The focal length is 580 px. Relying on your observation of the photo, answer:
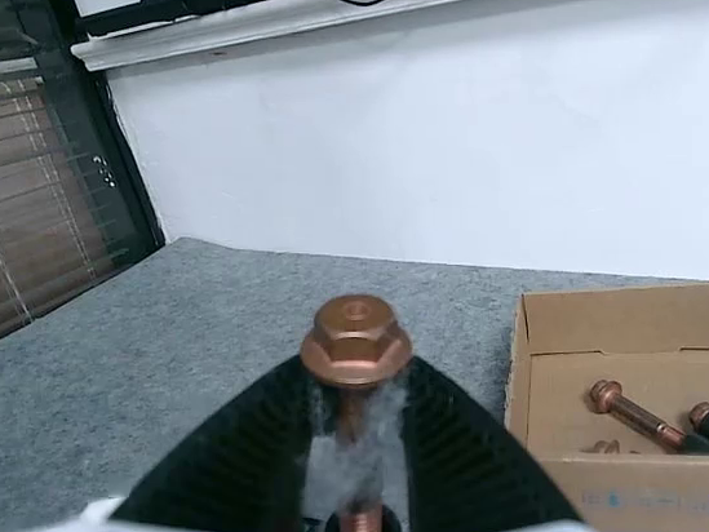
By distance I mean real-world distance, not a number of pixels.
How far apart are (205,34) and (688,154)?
443 mm

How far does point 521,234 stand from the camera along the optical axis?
51.1 centimetres

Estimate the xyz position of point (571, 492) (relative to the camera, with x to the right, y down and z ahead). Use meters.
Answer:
(0.099, 0.104, 0.264)

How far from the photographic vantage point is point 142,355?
54.1 cm

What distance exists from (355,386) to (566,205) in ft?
1.361

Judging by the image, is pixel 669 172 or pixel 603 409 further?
pixel 669 172

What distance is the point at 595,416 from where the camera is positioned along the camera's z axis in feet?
1.116

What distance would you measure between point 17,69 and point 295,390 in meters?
0.687

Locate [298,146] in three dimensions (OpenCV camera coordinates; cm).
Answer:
(-5.7, -12.3, 60.3)

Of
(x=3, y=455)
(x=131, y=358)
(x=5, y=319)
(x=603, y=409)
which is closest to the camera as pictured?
(x=603, y=409)

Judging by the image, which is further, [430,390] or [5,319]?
[5,319]

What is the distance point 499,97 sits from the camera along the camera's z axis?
1.511ft

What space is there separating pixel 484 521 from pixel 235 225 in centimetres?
66.2

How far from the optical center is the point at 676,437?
0.295 m

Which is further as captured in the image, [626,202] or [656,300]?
[626,202]

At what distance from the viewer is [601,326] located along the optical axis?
1.241 ft

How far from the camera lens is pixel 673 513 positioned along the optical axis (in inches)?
9.94

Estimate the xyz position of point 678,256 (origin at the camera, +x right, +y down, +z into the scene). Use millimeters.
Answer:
(255, -8, 444)

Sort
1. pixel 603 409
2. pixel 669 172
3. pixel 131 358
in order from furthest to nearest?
1. pixel 131 358
2. pixel 669 172
3. pixel 603 409

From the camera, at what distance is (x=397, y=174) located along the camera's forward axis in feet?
1.812

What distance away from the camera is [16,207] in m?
0.666

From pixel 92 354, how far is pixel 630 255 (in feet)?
1.608

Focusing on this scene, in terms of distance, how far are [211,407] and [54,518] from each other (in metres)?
0.115
